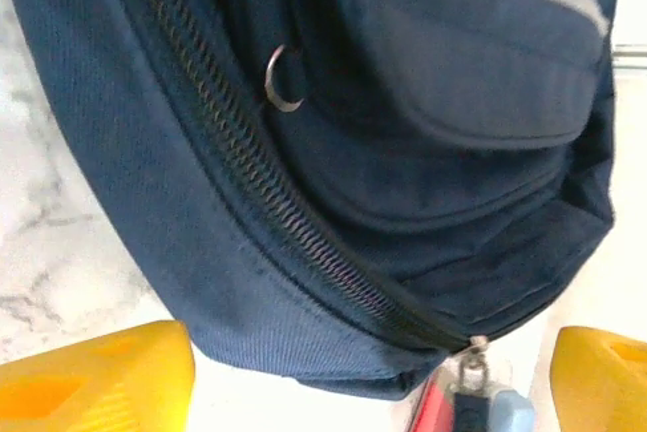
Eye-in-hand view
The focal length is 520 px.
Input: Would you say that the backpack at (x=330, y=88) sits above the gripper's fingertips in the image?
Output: Yep.
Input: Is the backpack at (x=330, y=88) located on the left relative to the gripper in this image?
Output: Yep
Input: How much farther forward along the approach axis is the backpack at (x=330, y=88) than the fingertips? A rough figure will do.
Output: Around 2 in to go.
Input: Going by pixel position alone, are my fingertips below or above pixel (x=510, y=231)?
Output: In the picture, the fingertips are below pixel (x=510, y=231).
